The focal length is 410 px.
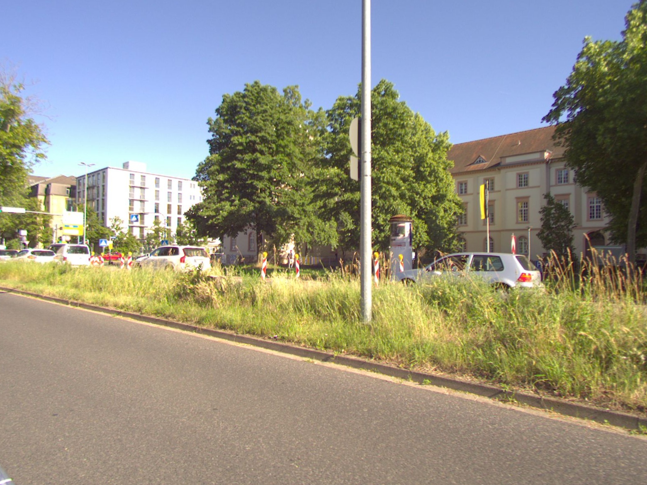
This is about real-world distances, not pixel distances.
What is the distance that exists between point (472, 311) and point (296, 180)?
39.1 meters

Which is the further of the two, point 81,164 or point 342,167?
point 81,164

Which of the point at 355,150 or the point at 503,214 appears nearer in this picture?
the point at 355,150

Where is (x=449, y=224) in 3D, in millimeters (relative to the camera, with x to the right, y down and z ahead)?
(14168, -2033, 47624)

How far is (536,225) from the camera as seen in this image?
167 feet

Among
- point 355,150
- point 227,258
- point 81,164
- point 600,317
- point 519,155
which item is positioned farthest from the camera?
point 81,164

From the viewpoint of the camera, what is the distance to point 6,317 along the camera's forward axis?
8.82 metres

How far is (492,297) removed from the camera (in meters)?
6.02

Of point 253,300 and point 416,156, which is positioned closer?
point 253,300

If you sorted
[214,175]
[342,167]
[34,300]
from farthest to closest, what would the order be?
[214,175] > [342,167] > [34,300]

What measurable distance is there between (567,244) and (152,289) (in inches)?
962

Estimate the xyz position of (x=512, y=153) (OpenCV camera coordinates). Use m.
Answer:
(24.77, -11.38, 55.92)

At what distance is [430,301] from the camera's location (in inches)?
257

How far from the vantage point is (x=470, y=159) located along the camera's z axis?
5994cm

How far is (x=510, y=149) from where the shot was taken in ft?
188

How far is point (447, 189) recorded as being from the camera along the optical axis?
48526mm

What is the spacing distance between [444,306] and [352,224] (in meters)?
41.2

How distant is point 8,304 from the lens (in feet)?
37.0

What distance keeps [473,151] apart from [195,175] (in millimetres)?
42593

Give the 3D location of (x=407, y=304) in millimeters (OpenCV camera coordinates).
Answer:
(1212, 885, 6144)

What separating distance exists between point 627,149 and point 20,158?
30720mm

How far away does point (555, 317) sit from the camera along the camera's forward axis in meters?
4.81

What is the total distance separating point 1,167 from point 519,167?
170ft
